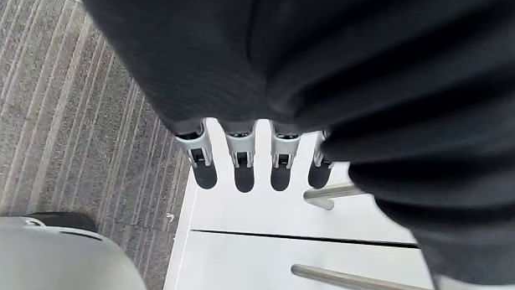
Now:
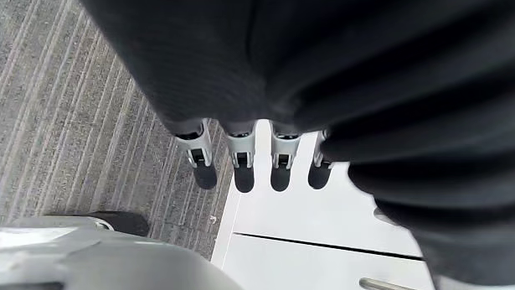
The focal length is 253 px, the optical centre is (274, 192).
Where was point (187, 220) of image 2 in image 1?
[141, 219]
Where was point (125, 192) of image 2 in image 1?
[67, 190]
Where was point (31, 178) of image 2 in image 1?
out of view
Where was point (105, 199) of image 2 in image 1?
[44, 199]
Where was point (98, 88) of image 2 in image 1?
[31, 78]
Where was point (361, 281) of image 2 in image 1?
[296, 267]
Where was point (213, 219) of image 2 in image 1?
[171, 217]
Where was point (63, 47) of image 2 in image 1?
out of view
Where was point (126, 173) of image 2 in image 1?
[67, 171]
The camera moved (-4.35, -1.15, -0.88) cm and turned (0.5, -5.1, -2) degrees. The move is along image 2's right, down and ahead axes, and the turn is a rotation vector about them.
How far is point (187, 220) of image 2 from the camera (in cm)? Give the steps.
Match in image 1: (141, 219)
Lens distortion: small
With the camera's turn undone = (141, 219) rotated by (-0.5, 5.1, 2) degrees = (168, 216)
Disparity in x = 168 - 187 = -19 px
Pixels from centre = 168 - 274 = -106 px
Depth = (focal length * move right - pixels from centre * move ahead) / disparity = (253 * (-4.35) - (-106) * (-0.88)) / (-19) = (-1100.55 - 93.28) / (-19) = -1193.83 / (-19) = 62.8 cm
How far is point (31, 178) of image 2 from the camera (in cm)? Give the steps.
Match in image 1: out of view, so can't triangulate
Depth ~ 47.6 cm
